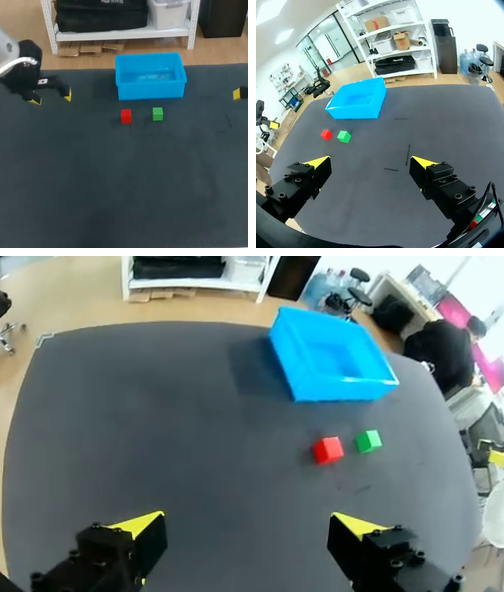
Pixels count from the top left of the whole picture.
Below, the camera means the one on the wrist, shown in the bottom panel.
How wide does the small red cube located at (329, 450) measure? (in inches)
1.7 inches

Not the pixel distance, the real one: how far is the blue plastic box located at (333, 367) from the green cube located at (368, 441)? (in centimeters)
17.3 centimeters

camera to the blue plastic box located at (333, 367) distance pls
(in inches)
16.7 inches

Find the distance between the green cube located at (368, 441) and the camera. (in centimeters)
33.6 centimeters

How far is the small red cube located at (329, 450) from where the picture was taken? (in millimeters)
298 millimeters

